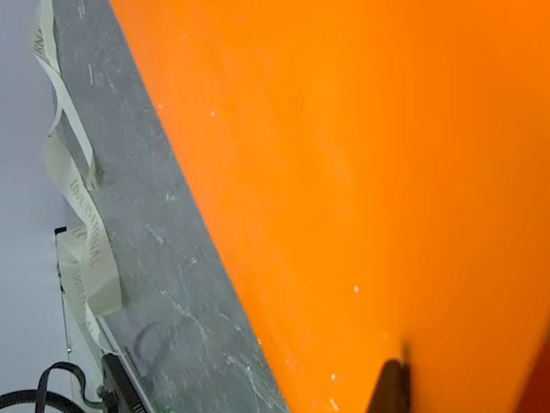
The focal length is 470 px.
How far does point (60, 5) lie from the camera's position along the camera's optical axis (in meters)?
0.47

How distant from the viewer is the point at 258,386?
26.1 cm

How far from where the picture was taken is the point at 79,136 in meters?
0.50

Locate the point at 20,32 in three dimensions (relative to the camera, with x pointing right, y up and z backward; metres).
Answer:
(-0.264, 0.182, -0.574)

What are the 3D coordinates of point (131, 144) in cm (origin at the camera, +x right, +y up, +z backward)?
(-9.5, 4.4, -36.5)

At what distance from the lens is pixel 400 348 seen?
0.382 feet

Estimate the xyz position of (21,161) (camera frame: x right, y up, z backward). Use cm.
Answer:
(-27.8, 5.7, -63.9)

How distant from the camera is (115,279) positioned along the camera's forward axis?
46.4 centimetres

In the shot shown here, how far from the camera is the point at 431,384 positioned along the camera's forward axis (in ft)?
0.28

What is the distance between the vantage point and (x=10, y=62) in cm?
58.5

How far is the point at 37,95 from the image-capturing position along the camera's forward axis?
2.007ft

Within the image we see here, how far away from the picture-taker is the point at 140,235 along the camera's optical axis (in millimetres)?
387
